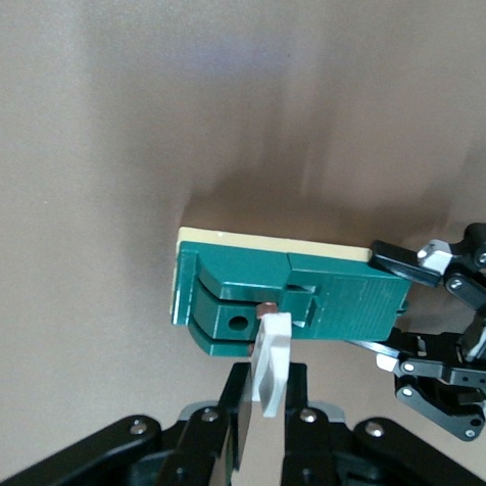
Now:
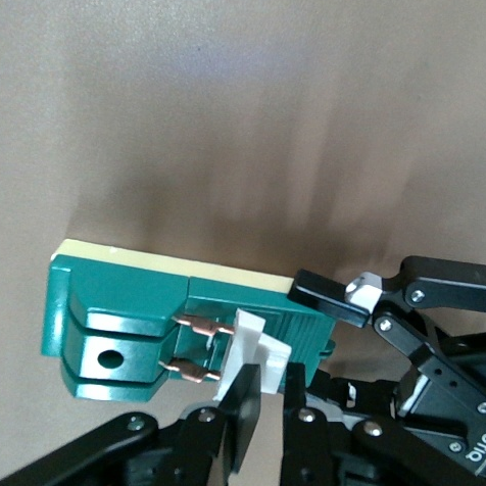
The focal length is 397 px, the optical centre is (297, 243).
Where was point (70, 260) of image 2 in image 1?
[193, 245]
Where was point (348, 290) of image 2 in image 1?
[420, 256]
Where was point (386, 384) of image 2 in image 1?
[451, 336]
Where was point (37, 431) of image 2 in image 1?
[159, 387]
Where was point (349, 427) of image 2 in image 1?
[423, 372]
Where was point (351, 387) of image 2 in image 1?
[420, 340]
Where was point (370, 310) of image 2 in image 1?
[441, 272]
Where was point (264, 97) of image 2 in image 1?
[343, 93]
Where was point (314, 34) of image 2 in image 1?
[386, 33]
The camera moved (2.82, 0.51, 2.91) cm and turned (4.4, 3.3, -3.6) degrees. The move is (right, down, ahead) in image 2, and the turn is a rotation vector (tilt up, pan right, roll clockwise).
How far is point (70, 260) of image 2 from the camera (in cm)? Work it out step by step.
Match in image 1: (193, 245)
Lens distortion: small
Corrected for the turn = (193, 245) rotated by (-4.4, -3.3, 3.6) degrees = (167, 268)
Parallax in x = 167 - 70 = 97 px
Pixels from centre = 167 - 297 = -130 px
Depth = (focal length · move right - pixels from centre · move ahead) / parallax = (397 · 2.82 - (-130) · 2.91) / 97 = (1119.54 - (-378.3)) / 97 = 1497.84 / 97 = 15.4 cm
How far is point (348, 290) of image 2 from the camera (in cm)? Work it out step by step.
Match in image 1: (420, 256)
Lens distortion: small
Corrected for the turn = (420, 256) rotated by (-4.4, -3.3, 3.6) degrees = (394, 293)
Parallax in x = 394 - 348 = 46 px
Pixels from centre = 394 - 297 = 97 px
Depth = (focal length · move right - pixels from centre · move ahead) / parallax = (397 · 2.82 - 97 · 2.91) / 46 = (1119.54 - 282.27) / 46 = 837.27 / 46 = 18.2 cm
